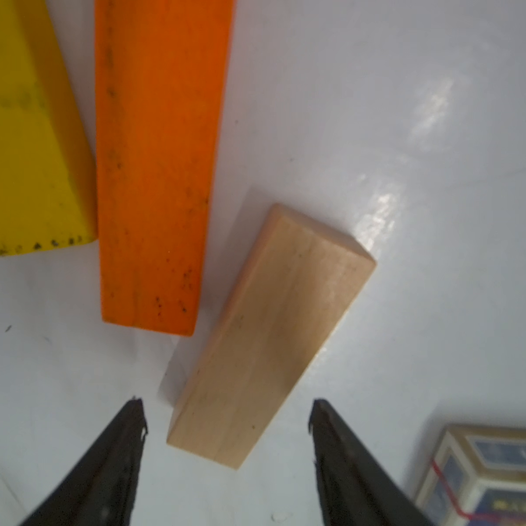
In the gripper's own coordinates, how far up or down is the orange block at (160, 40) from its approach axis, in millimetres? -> Go 97 millimetres up.
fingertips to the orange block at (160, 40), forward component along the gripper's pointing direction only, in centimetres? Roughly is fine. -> 1 centimetre forward.
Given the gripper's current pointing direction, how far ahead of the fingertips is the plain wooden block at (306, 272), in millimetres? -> Estimated 6 millimetres.
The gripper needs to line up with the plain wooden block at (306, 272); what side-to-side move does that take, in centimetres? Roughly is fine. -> 2 centimetres right.
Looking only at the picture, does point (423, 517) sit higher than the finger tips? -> No.
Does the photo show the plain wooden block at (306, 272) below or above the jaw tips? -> In the photo, the plain wooden block at (306, 272) is above the jaw tips.
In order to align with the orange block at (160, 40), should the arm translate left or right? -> Confirmed: left.
